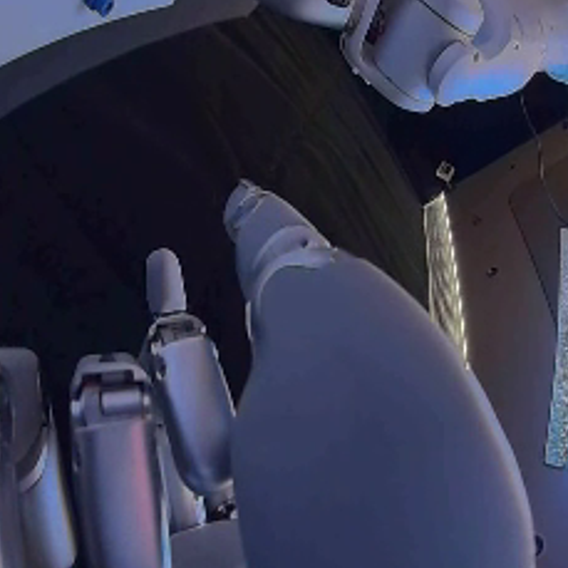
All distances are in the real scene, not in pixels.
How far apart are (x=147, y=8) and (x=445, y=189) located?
3007 millimetres

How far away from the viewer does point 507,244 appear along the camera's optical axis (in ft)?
6.337

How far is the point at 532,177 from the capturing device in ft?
6.731

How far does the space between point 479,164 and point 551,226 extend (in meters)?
1.035

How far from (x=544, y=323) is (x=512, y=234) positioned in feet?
2.193

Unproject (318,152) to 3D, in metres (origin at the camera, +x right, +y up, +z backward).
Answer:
(0.166, 0.497, -1.540)

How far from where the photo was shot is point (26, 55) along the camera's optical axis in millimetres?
215

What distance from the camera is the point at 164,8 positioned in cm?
37.8

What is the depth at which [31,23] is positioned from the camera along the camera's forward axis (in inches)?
7.12

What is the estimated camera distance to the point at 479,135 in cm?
246.8

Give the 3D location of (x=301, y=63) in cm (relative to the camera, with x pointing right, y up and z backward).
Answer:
(10.7, 99.6, -174.7)

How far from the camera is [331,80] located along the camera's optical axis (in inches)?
80.57

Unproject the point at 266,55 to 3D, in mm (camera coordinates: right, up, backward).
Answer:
(-69, 844, -1420)

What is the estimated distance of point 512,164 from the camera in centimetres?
228.6

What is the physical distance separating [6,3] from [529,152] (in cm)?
302.2

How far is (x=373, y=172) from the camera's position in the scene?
207.3cm

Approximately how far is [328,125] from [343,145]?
0.132 meters
